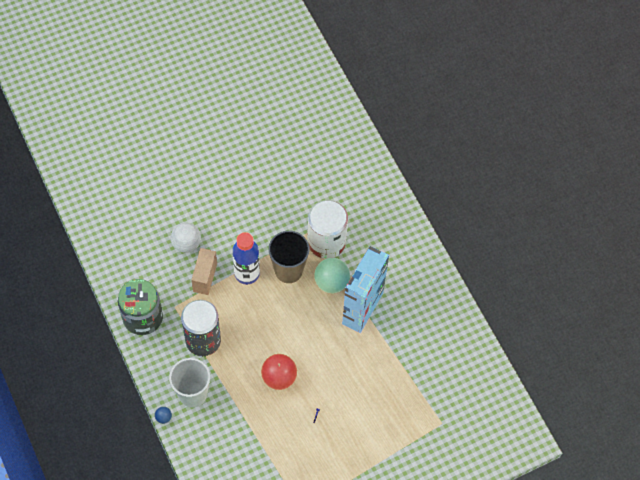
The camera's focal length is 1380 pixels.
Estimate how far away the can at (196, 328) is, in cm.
245.3
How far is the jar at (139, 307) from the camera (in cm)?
245.7
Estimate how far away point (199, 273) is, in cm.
255.8
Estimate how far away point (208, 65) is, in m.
2.820
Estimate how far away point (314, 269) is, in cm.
262.8
